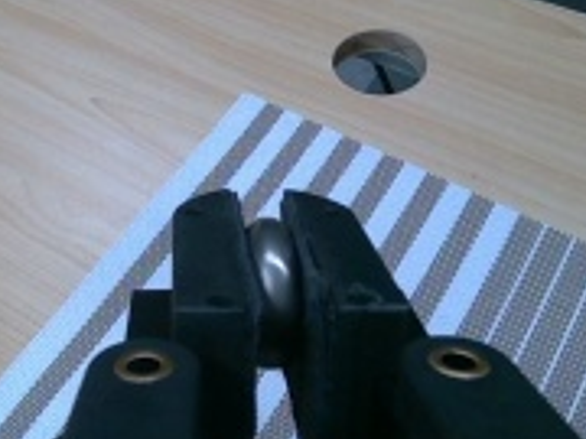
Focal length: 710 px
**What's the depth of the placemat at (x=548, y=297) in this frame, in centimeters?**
Approximately 31.4 centimeters.

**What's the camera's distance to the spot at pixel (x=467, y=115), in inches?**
Somewhere near 14.6 inches.

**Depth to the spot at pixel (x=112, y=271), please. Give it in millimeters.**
Close to 320 millimeters.

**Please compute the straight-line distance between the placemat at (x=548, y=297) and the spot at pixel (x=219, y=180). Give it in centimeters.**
They're about 15.5 centimeters apart.

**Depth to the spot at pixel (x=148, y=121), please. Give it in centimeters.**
Maybe 36.8 centimeters.

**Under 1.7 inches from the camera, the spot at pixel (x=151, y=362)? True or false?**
False

